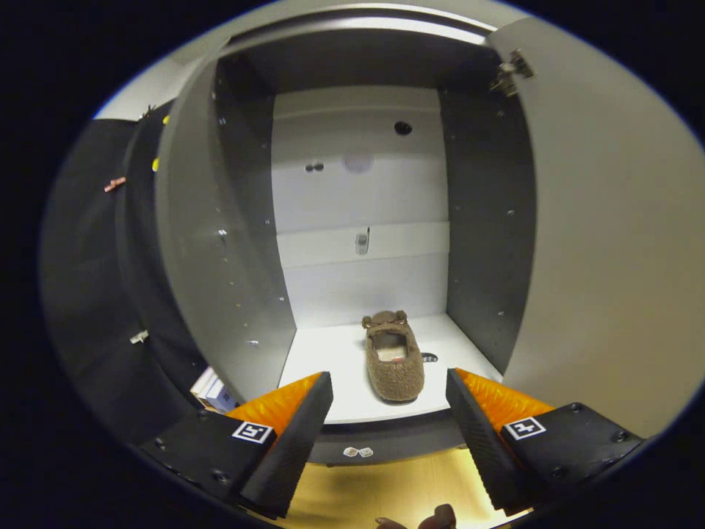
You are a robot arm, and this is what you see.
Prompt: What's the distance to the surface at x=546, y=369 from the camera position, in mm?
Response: Approximately 167 mm.

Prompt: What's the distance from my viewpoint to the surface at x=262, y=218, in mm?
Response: Approximately 370 mm.

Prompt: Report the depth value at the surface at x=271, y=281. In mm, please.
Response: Approximately 394 mm.

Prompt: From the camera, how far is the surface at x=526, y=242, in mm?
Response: Approximately 219 mm.

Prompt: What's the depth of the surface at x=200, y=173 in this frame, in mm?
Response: Approximately 183 mm.

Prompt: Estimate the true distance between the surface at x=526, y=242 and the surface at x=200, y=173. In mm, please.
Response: Approximately 354 mm.

